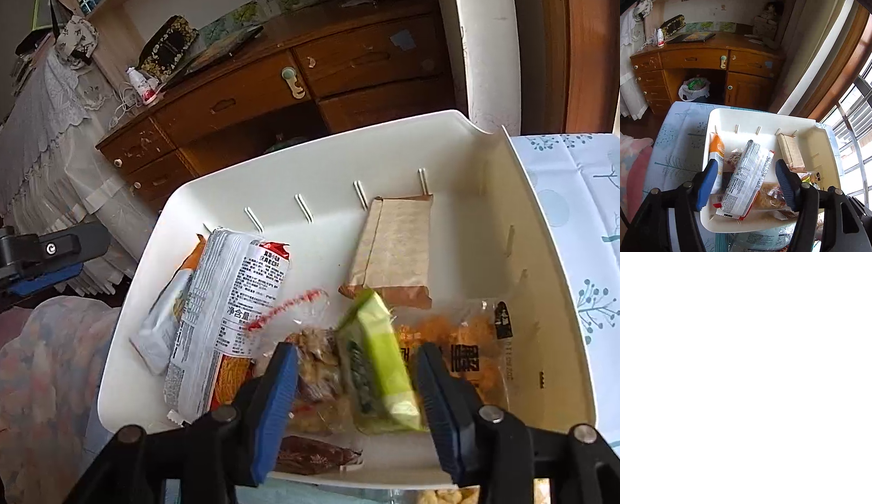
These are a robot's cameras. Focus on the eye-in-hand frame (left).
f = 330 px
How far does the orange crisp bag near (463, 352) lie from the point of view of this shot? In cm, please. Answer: Approx. 16.4cm.
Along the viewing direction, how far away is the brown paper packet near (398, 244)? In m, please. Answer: Approx. 0.239m.
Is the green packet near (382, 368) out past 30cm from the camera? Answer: No.
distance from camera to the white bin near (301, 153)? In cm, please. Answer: Approx. 27.3cm.
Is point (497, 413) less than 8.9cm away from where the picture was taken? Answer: Yes.
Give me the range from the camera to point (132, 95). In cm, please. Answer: Approx. 105.9cm.
